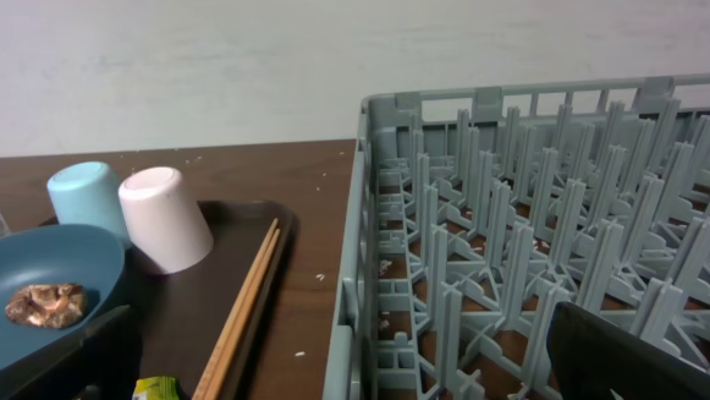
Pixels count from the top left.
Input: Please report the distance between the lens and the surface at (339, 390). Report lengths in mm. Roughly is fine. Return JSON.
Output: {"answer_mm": 146}
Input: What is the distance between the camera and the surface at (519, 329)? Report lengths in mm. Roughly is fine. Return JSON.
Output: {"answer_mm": 275}
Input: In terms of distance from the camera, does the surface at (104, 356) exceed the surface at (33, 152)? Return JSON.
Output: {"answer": false}
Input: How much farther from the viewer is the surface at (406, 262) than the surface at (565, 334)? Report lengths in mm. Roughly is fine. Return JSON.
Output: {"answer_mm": 272}
